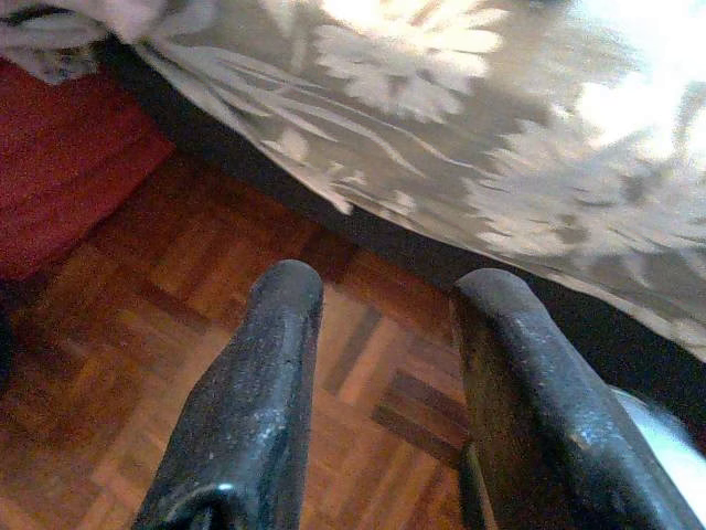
Camera-to-parquet floor seen at x=166, y=332 range in inches? Reply in plain English.

Estimated at 26.7 inches.

How far are the parquet floor seen at x=166, y=332 and the spot at x=684, y=86 from each other in inches? Reply in plain English.

26.5 inches or so.

Straight-line distance, the spot at x=346, y=512 to the spot at x=273, y=303 in inches? Reply in plain English.

Close to 22.4 inches.

